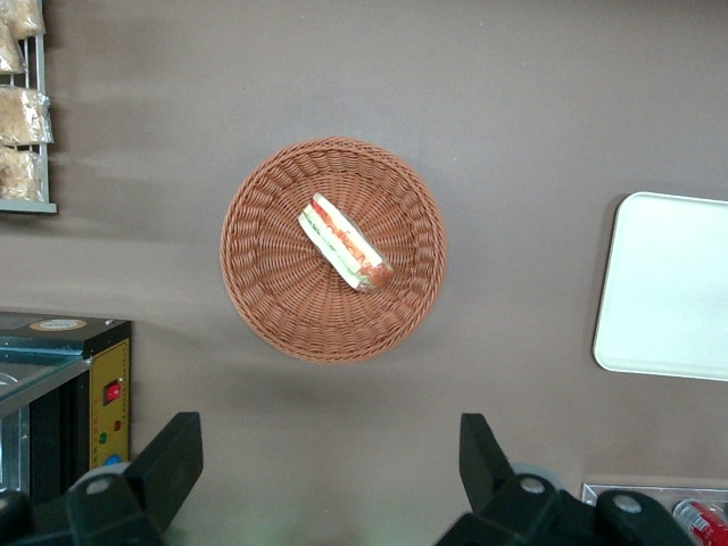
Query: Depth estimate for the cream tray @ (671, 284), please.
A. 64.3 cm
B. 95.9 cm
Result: A
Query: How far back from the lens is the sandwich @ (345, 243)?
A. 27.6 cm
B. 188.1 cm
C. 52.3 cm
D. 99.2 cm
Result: C
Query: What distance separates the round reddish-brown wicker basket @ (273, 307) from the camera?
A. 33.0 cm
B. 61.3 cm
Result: B
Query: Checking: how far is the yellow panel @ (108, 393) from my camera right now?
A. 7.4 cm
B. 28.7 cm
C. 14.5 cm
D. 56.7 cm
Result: D
